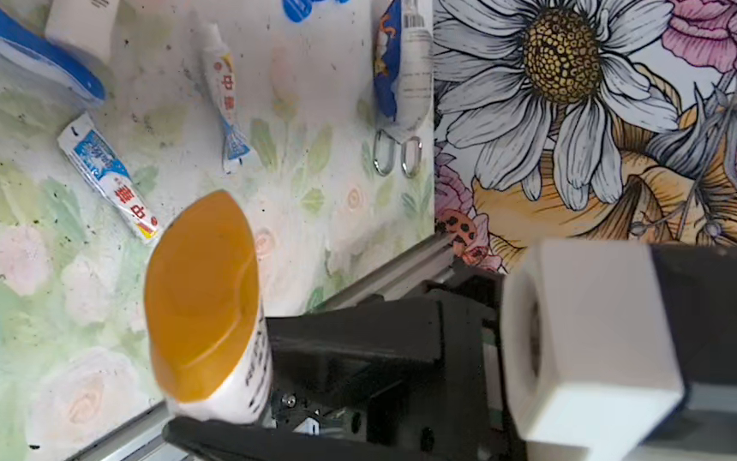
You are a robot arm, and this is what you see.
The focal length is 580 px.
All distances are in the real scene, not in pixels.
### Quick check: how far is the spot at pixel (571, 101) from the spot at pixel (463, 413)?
0.64 m

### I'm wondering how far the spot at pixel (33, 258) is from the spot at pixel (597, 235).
0.66 m

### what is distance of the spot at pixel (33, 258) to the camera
0.30 m

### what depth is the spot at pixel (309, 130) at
0.54 m

